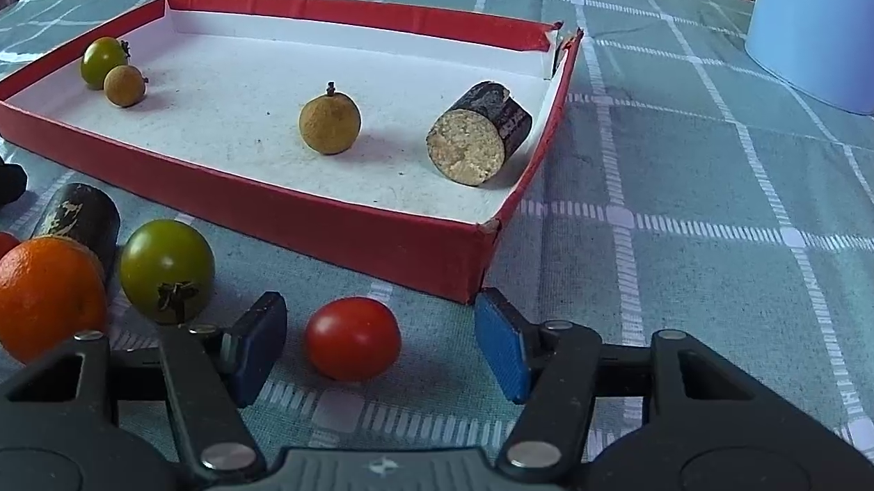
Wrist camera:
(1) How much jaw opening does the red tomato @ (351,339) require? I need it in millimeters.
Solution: I'd estimate 27 mm.
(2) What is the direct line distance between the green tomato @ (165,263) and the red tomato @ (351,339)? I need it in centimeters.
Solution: Estimated: 6.3 cm.
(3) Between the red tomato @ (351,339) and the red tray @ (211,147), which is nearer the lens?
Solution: It looks like the red tomato is nearer.
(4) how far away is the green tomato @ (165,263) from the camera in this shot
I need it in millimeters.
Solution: The depth is 152 mm.
